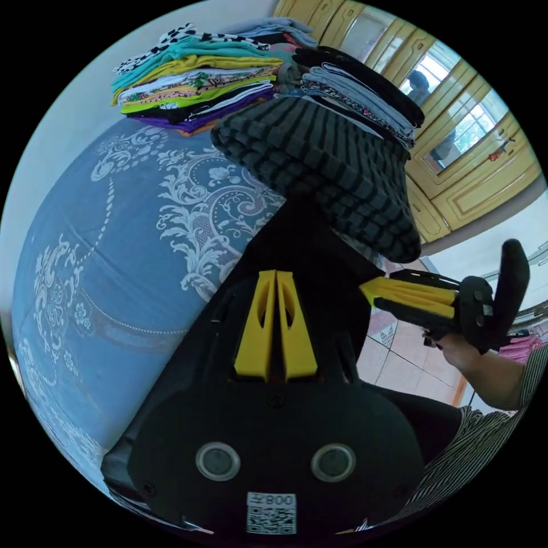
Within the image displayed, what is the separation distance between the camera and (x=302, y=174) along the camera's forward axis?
211 millimetres

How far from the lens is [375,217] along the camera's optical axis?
22.4 centimetres

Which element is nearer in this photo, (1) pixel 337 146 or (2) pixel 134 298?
(2) pixel 134 298

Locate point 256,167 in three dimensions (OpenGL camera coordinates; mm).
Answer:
(-30, 180, -220)

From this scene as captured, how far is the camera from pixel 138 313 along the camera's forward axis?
0.615 ft

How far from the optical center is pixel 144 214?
222 mm

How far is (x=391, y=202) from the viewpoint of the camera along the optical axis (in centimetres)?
20.1

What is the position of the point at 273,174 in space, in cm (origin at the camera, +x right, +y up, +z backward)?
(-0.4, 16.6, -22.2)

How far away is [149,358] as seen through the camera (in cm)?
17.6

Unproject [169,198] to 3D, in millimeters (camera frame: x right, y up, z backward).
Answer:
(-197, 152, -238)

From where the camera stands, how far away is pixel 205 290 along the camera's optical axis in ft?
0.715

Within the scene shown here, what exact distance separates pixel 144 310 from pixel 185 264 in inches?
3.82

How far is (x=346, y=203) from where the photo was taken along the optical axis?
22.5cm

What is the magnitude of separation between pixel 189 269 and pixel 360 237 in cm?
29.6

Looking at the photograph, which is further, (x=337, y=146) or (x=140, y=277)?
(x=337, y=146)

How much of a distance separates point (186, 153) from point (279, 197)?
25.8 cm

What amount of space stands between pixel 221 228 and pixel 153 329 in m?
0.189

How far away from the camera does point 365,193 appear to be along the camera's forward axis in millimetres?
204

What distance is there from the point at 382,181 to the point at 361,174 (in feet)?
0.417

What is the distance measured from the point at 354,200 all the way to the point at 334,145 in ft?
0.501
